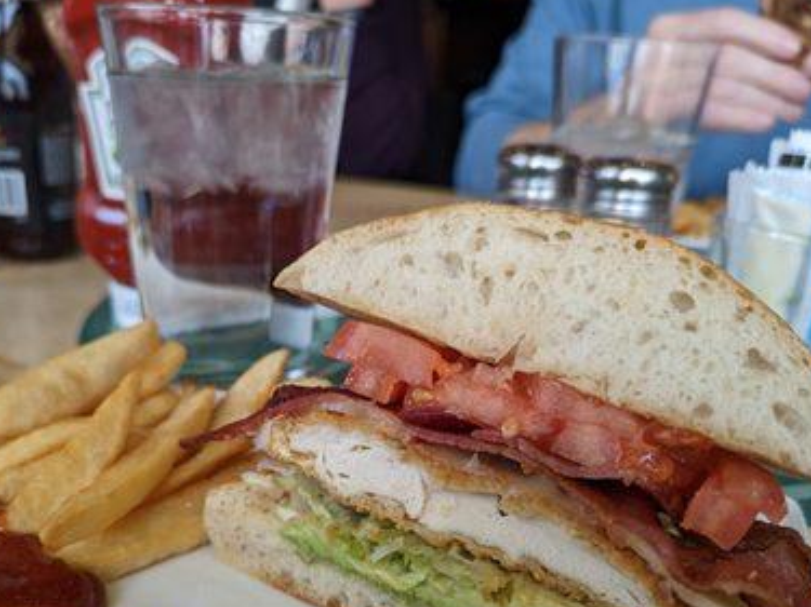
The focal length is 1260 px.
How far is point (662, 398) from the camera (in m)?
0.233
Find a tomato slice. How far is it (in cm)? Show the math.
Location: (563, 426)
Endpoints: (334, 340), (783, 513)
Span in the image = √((783 - 334)² + (513 - 340)²) = 481 px
Physical span ≈ 9.4 cm
Depth = focal length × physical span / span in the image = 1260 × 9.4 / 481 = 24.6 cm
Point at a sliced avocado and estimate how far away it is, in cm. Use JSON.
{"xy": [446, 582], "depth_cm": 26.0}
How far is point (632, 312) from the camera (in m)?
0.233
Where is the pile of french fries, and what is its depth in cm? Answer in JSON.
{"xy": [87, 448], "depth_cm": 27.7}
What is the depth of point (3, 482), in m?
0.278
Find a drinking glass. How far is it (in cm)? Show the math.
Location: (225, 165)
Endpoints: (221, 9), (230, 376)
Span in the image = √((230 - 221)² + (376 - 9)²) = 367 px
Physical span ≈ 10.4 cm
Depth = focal length × physical span / span in the image = 1260 × 10.4 / 367 = 35.7 cm
